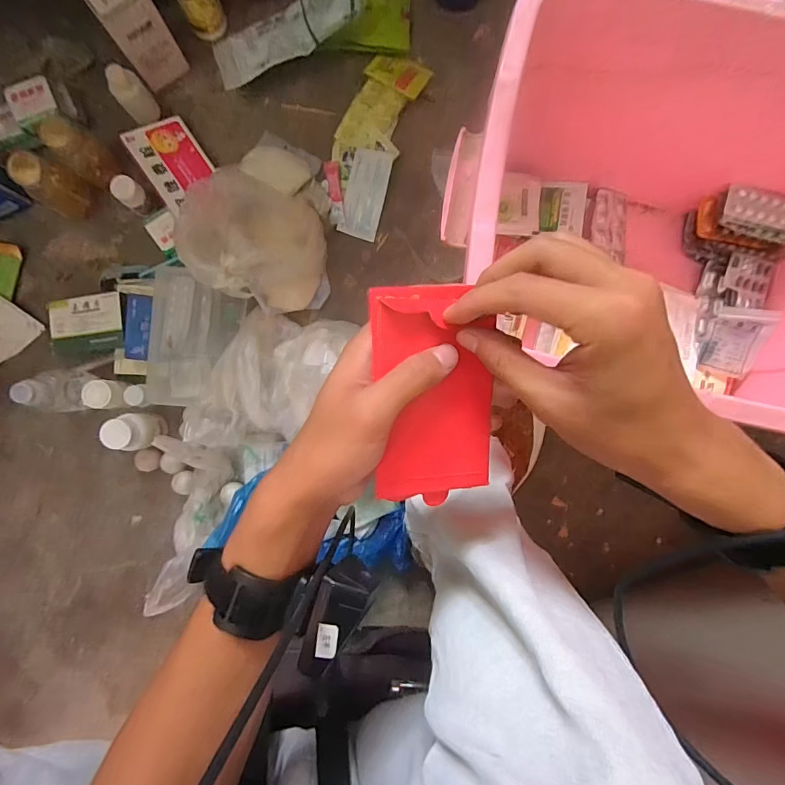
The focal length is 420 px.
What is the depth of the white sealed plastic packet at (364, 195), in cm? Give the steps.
Edge pixels: (375, 149), (353, 237)
Real size ≈ 12.3 cm
Size in pixels = √((375 − 353)² + (237 − 149)²) = 91 px
Depth = focal length × real size ÷ size in pixels = 420 × 12.3 ÷ 91 = 56.8 cm
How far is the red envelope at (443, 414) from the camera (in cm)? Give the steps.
Edge pixels: (428, 284), (436, 505)
Real size ≈ 13.1 cm
Size in pixels = √((436 − 428)² + (505 − 284)²) = 221 px
Depth = focal length × real size ÷ size in pixels = 420 × 13.1 ÷ 221 = 24.9 cm
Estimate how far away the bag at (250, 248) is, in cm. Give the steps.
Edge pixels: (180, 205), (325, 274)
Real size ≈ 19.5 cm
Size in pixels = √((325 − 180)² + (274 − 205)²) = 161 px
Depth = focal length × real size ÷ size in pixels = 420 × 19.5 ÷ 161 = 50.9 cm
